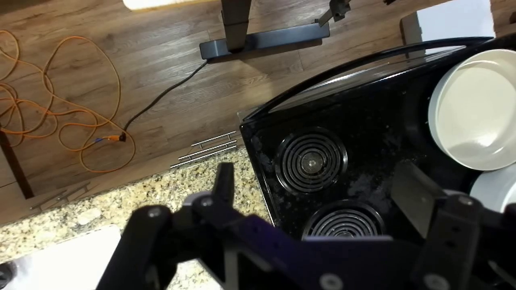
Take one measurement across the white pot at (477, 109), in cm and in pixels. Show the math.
Actual size: about 26.2 cm
Edges: (472, 57), (472, 168)
Size in pixels = 168 - 57 = 111 px
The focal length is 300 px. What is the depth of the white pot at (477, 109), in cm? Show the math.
Depth = focal length * actual size / size in pixels = 300 * 26.2 / 111 = 70.8 cm
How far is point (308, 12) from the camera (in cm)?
155.6
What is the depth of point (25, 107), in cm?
149.7
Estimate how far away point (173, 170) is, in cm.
75.5
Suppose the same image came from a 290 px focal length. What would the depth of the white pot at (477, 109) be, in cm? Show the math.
Depth = focal length * actual size / size in pixels = 290 * 26.2 / 111 = 68.5 cm
